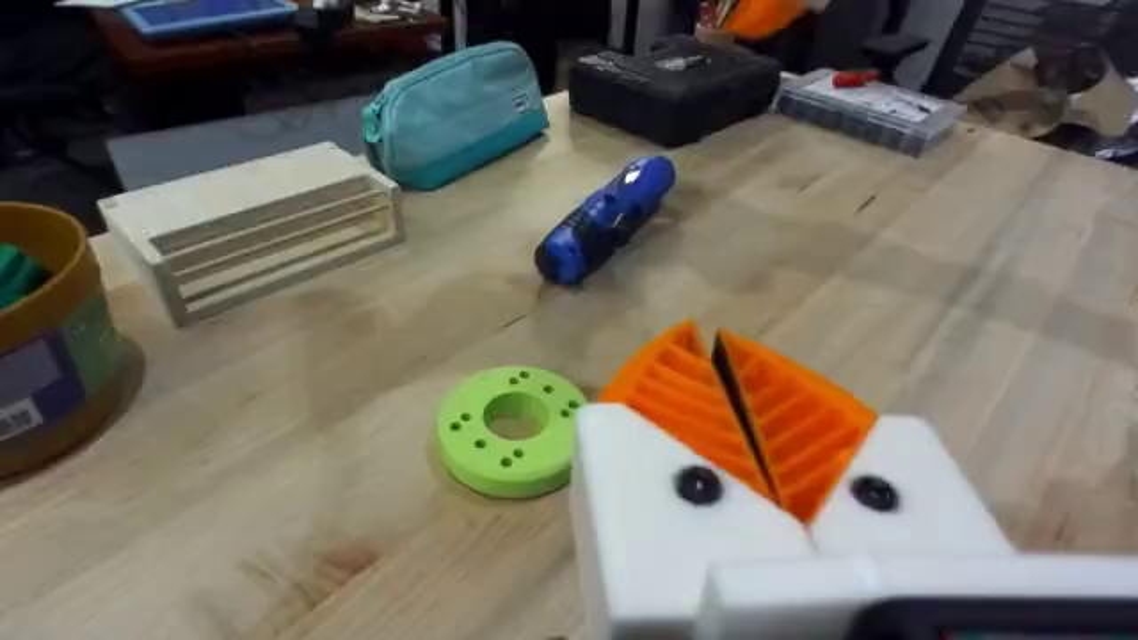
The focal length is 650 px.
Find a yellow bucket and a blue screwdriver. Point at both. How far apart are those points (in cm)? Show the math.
Yellow bucket: pixel (45, 358), depth ≈ 31.6 cm
Blue screwdriver: pixel (605, 221), depth ≈ 51.7 cm
Difference across the image ≈ 30.3 cm
Depth difference = 51.7 - 31.6 = 20.1 cm
Straight-line distance = sqrt(difference across the image^2 + depth difference^2) = sqrt(30.3^2 + 20.1^2) = 36.4 cm
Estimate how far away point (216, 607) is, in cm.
29.1
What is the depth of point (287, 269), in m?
0.486
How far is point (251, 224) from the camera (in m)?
0.478
